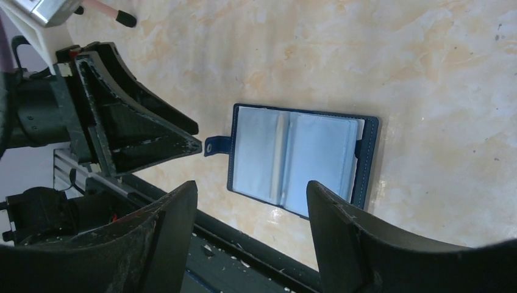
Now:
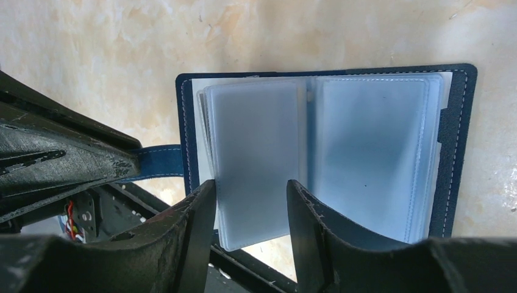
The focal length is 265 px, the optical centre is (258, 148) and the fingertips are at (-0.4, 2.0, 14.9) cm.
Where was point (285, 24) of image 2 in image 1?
[291, 83]
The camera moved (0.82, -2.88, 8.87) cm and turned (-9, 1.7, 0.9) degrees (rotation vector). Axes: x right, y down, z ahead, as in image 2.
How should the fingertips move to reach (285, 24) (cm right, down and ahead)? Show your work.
In image 1: (291, 83)
Lens distortion: small
Without the rotation = (291, 83) rotated by (9, -1.7, -0.9) degrees = (283, 37)
Disparity in y = 37 - 24 = 13 px
Pixels from centre = 37 - 148 = -111 px
Depth = (focal length * move down - pixels from centre * move ahead) / disparity = (265 * (-2.88) - (-111) * 8.87) / 13 = (-763.2 - (-984.57)) / 13 = 221.37 / 13 = 17.0 cm
Right of the camera = (x - centre x) * depth / focal length = (285 - 258) * 17.0 / 265 = 1.7 cm
Down from the camera = (y - centre y) * depth / focal length = (24 - 148) * 17.0 / 265 = -8.0 cm
Offset = (right, down, depth) - fingertips = (1.7, -8.0, 17.0) - (-0.4, 2.0, 14.9) = (2.1, -10.0, 2.1) cm
If I closed now, would that point be between the fingertips? no
